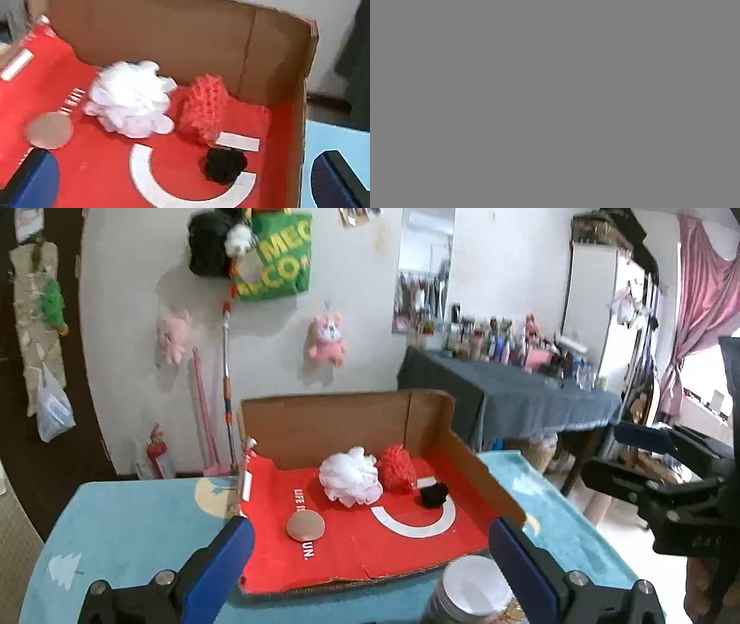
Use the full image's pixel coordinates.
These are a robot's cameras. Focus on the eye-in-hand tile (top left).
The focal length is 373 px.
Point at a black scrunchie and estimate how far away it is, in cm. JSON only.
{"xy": [225, 164], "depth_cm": 36.7}
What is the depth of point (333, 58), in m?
1.463
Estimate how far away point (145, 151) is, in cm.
40.2
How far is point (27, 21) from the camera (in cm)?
171.4
